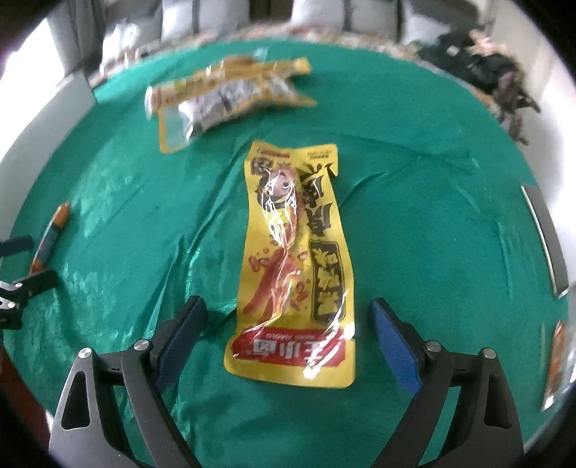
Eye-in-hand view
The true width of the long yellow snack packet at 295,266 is 6 cm.
